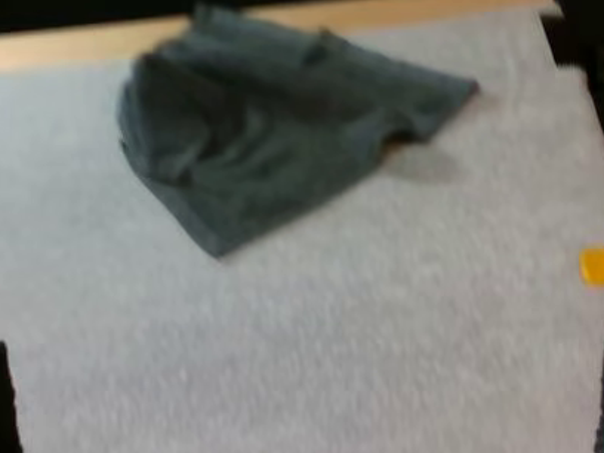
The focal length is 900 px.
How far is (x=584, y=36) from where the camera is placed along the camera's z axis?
773 millimetres

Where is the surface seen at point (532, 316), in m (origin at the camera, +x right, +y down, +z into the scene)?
(0.138, 0.054, 0.555)

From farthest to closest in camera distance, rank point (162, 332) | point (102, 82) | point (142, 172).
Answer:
point (102, 82) → point (142, 172) → point (162, 332)

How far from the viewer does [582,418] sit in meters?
0.50

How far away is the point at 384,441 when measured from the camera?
1.659ft

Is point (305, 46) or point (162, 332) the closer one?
point (162, 332)

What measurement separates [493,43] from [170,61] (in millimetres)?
269

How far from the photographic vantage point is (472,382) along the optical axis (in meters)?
0.53

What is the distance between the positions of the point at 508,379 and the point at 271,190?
0.726ft

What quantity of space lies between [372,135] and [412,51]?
133 millimetres

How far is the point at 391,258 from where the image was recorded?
0.60 m

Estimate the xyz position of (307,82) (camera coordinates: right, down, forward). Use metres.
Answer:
(0.004, -0.116, 0.720)

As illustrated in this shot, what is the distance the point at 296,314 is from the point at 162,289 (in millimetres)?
96

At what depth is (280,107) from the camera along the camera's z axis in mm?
709

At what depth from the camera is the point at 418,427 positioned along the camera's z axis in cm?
50.9

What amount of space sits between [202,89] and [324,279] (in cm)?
20.8

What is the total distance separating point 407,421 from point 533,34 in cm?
38.9

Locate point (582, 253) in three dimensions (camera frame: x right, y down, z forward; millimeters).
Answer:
(178, 17, 586)

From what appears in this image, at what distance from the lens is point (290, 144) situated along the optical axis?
27.04 inches

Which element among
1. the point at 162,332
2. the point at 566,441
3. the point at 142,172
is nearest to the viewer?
the point at 566,441

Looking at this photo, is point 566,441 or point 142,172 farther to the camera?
point 142,172

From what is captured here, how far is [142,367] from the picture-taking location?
1.839 ft

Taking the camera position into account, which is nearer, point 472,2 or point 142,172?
point 142,172
